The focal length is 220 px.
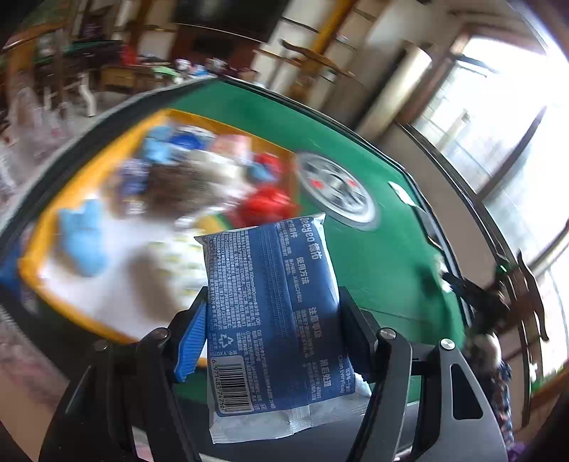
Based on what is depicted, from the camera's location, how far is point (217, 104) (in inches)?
17.90

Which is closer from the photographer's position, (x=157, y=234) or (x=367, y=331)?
(x=367, y=331)

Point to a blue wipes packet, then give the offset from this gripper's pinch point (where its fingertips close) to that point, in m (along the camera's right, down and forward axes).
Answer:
[273,312], offset (0.000, 0.004, -0.027)

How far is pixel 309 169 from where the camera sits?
0.413m

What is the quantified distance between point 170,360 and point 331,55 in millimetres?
2569

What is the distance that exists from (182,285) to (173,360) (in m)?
0.096

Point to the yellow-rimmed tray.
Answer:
(46, 227)

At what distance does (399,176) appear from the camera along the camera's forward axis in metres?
0.735

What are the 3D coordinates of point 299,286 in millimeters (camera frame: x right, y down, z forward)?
(13, 27, 110)

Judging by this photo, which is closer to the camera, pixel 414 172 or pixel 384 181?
pixel 384 181

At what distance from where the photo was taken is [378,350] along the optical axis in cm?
7.1

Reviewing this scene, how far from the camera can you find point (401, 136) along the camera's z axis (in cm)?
176.0

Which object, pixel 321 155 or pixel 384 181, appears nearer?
pixel 321 155

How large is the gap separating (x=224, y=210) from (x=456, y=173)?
5.810ft

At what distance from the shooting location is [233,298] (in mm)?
109

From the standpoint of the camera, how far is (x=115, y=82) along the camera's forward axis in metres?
1.541

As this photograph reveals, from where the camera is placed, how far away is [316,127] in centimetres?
62.2

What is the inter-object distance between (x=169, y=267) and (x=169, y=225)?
0.065 meters

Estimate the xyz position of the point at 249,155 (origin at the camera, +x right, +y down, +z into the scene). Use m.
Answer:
(-0.034, -0.113, 0.302)
